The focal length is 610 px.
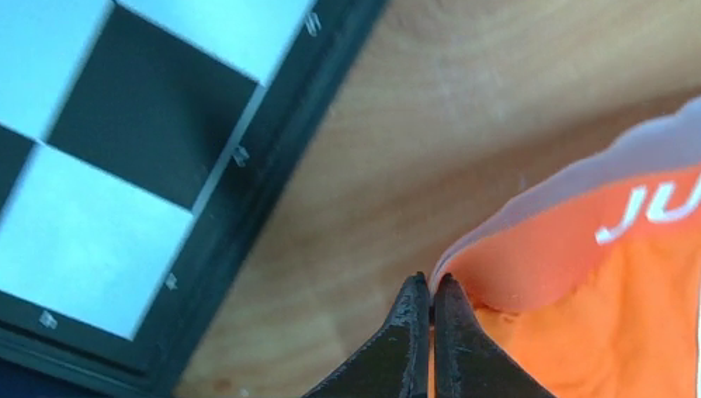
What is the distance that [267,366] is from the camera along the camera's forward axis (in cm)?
18.6

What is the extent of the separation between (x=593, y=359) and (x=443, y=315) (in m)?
0.099

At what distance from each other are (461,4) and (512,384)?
0.118 metres

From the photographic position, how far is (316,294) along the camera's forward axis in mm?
183

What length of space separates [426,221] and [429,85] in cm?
4.0

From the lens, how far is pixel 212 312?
6.22 inches

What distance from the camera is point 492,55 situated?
0.172 metres

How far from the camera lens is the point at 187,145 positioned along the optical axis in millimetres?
149

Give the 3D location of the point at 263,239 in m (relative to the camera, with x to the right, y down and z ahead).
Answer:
(-0.024, 0.012, 0.177)

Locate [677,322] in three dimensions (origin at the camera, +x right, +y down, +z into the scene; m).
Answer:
(0.108, 0.041, 0.185)

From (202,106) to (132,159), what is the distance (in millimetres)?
20

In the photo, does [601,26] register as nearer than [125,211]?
No

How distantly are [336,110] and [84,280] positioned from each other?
0.248 ft

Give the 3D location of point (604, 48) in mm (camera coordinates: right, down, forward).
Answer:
(76, -45, 175)

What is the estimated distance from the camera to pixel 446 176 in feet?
0.586

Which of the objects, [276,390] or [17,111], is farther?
[276,390]

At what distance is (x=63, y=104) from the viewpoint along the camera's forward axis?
144 mm

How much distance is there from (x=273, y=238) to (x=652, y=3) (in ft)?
0.435

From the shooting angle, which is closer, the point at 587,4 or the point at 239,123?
the point at 239,123

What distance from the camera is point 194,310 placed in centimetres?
15.7

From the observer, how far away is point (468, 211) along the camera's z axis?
0.182 m
